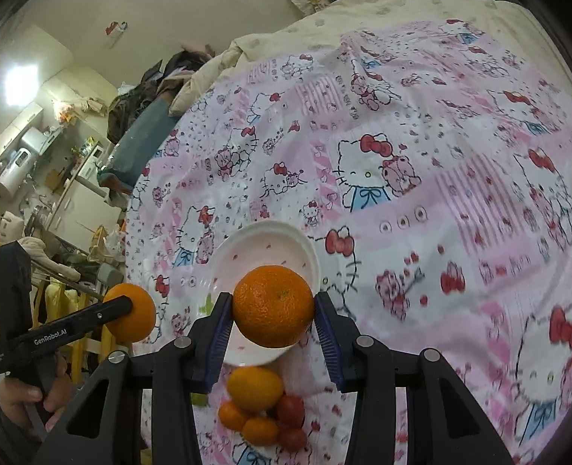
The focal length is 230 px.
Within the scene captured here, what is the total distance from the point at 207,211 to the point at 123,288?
257 mm

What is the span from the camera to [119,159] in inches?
18.41

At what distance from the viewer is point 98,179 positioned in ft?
1.435

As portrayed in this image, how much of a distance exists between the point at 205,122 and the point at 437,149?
1.923 feet

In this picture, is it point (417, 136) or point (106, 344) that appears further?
point (106, 344)

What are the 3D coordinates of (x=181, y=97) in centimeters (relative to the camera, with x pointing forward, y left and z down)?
(69.3, 38.2, -51.1)

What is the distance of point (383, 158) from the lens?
0.286 m

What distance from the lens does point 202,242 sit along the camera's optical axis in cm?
39.3

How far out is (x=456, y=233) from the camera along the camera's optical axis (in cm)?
19.2

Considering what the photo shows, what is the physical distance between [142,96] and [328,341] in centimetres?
100.8

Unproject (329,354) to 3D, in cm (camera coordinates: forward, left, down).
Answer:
(7.8, -1.7, 4.6)

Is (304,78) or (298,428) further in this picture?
(304,78)

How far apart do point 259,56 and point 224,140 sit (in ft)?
1.445

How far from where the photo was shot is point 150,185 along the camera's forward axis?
1.654ft

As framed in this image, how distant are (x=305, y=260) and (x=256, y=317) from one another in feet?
0.594

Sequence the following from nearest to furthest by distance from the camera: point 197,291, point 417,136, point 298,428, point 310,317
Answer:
1. point 310,317
2. point 298,428
3. point 417,136
4. point 197,291

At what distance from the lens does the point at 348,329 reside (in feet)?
0.271

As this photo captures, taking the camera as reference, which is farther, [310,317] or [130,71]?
[130,71]

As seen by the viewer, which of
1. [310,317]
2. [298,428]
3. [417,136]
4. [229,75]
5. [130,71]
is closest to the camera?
[310,317]

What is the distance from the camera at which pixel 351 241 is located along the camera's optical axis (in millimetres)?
262

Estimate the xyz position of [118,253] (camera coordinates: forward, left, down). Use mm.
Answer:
(1634, 1460, 171)

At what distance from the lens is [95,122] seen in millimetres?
1904

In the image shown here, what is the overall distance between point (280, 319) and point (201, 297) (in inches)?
10.33
